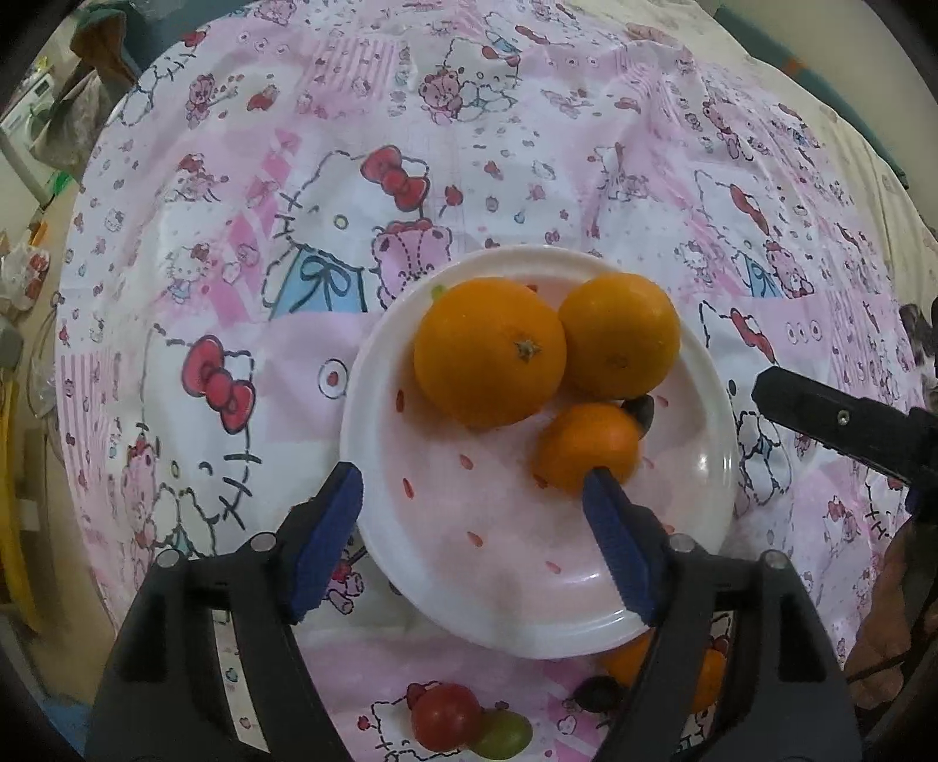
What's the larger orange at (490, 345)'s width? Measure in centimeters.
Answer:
Roughly 5.8cm.
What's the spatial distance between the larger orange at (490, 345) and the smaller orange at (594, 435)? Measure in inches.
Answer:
About 2.4in.
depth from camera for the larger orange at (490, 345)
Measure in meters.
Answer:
0.127m.
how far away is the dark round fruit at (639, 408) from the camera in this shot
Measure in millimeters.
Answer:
Looks like 165mm.
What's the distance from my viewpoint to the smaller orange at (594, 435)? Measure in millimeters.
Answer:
Roughly 148mm.
